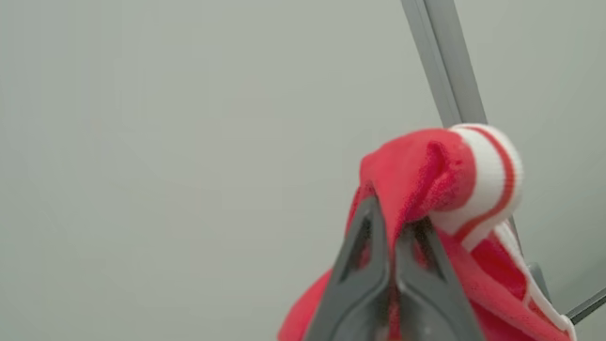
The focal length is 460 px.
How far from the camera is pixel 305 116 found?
0.555 meters

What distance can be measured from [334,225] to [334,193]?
0.043 m

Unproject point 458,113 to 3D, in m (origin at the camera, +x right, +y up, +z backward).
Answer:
(0.208, 0.078, -0.599)

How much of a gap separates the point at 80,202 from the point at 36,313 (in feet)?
0.438

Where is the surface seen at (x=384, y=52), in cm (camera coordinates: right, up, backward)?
(9.8, 14.3, -55.3)

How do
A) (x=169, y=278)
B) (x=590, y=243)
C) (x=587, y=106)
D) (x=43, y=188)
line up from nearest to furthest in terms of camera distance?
(x=43, y=188) < (x=169, y=278) < (x=587, y=106) < (x=590, y=243)

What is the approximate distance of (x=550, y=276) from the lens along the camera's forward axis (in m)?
0.714

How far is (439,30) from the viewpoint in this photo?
0.566 meters

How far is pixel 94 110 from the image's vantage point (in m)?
0.511

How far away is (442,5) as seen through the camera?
557mm

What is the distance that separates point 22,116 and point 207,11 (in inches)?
7.97

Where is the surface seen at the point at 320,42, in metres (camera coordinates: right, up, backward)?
(0.021, 0.146, -0.536)

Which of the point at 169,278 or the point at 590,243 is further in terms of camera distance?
the point at 590,243

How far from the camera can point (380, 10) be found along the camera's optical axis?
0.539 meters

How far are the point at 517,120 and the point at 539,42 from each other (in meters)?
0.112

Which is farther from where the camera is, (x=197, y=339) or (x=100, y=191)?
(x=197, y=339)

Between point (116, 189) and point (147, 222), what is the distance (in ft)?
0.156

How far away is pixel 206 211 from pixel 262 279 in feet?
0.368

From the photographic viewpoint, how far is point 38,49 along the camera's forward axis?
0.488 m

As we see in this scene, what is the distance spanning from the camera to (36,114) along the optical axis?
1.647 ft

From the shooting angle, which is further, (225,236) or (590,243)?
(590,243)

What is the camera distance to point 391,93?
0.567m

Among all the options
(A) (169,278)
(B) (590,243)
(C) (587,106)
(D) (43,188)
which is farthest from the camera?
(B) (590,243)
